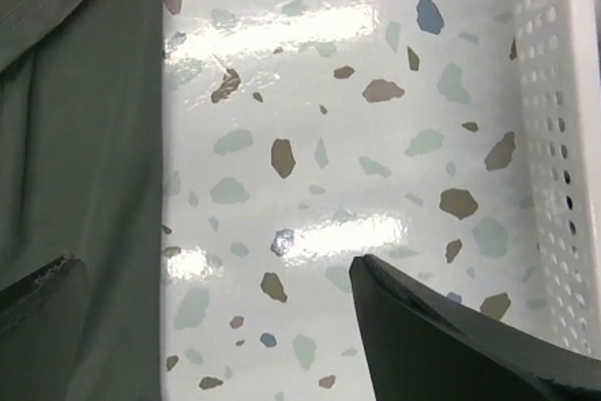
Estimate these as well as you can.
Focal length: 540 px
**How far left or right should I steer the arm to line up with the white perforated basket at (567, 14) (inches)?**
4.9 in right

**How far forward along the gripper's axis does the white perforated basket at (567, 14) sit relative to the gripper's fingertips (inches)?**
3.6 in

